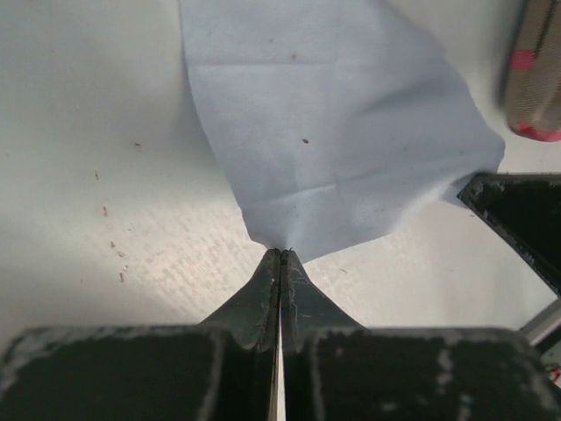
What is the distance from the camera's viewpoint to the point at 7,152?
12.6cm

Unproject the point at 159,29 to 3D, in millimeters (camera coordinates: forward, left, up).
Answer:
(130, 42, 63)

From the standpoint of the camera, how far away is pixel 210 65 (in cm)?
14.2

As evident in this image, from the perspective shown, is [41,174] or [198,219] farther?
[198,219]

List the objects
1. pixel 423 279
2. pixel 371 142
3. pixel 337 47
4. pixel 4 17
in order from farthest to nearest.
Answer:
pixel 423 279 → pixel 371 142 → pixel 337 47 → pixel 4 17

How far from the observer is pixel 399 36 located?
0.559 ft

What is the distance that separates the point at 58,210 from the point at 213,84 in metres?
0.07

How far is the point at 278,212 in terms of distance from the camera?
0.583ft

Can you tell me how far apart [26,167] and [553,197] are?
0.18 m

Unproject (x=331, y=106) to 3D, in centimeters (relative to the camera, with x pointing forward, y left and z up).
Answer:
(17.1, -2.3, 4.7)

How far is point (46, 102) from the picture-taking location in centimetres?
12.5

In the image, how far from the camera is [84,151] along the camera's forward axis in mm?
136

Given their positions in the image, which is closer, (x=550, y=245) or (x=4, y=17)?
(x=4, y=17)

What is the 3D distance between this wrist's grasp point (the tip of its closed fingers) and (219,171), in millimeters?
45

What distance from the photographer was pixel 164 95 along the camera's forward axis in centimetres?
13.9

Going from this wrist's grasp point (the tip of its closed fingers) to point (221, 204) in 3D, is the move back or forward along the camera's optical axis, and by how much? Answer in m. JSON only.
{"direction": "forward", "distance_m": 0.018}

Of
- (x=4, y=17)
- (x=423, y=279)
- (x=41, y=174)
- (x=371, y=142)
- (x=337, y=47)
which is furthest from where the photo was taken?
(x=423, y=279)

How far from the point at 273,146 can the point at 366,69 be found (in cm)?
5.6

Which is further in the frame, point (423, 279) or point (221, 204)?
point (423, 279)

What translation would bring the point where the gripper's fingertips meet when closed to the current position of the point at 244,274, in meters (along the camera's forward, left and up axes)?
(0.040, 0.019, -0.014)

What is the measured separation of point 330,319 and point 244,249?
0.11 meters

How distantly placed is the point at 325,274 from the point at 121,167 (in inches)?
4.86

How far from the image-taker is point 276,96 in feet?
0.52

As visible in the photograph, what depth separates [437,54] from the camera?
184mm

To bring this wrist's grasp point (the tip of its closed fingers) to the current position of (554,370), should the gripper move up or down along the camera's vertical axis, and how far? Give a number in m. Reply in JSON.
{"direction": "down", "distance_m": 0.160}

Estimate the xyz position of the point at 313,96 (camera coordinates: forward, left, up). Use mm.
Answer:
(166, -15, 50)

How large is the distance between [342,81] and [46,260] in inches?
5.61
